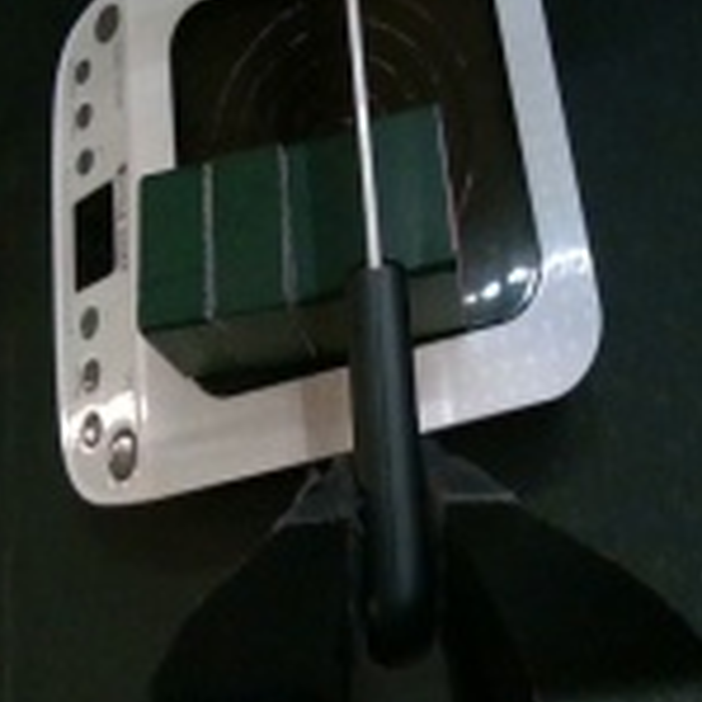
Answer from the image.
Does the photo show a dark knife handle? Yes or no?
Yes.
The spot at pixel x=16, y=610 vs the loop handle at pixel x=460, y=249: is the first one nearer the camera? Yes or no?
Not in the image.
